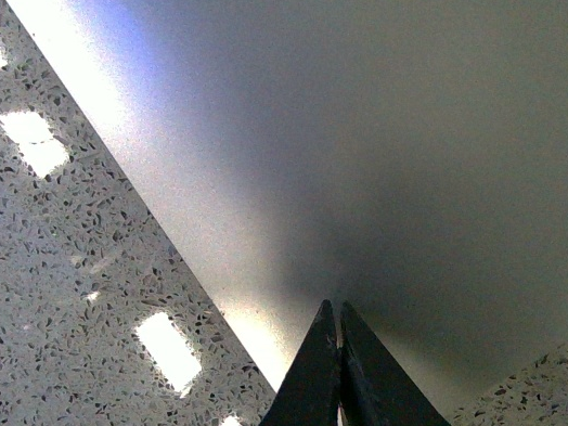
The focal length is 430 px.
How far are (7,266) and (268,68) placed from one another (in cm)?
10.6

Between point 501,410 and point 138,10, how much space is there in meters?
0.155

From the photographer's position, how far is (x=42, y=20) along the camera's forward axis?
5.05 inches

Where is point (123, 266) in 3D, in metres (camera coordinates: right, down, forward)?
(-0.050, 0.017, 0.135)

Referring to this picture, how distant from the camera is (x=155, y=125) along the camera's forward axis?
12.3cm

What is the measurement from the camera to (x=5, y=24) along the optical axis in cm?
13.3

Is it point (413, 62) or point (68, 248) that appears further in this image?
point (68, 248)

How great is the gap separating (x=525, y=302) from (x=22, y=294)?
152 mm

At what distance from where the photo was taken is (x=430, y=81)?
0.341ft

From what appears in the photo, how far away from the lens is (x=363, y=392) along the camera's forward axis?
7.3cm

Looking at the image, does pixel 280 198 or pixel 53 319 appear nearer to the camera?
pixel 280 198

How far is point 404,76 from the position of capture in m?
0.104

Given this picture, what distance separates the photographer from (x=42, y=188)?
5.37 inches

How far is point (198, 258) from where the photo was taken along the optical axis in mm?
127

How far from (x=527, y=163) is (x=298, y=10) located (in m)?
0.067

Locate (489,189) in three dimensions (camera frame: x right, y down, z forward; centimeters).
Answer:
(5.1, -0.6, 10.6)

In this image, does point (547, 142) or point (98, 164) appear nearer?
point (547, 142)

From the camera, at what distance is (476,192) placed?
10.6 centimetres

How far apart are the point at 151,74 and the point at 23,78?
0.047 m

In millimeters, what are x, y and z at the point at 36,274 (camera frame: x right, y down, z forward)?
(-80, 20, 139)

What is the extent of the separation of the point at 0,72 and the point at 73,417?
114 mm
